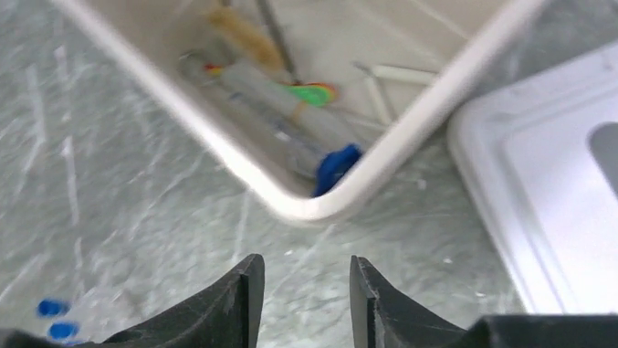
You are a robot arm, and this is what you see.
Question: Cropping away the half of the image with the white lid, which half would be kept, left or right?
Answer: left

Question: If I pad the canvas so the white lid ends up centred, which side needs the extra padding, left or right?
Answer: right

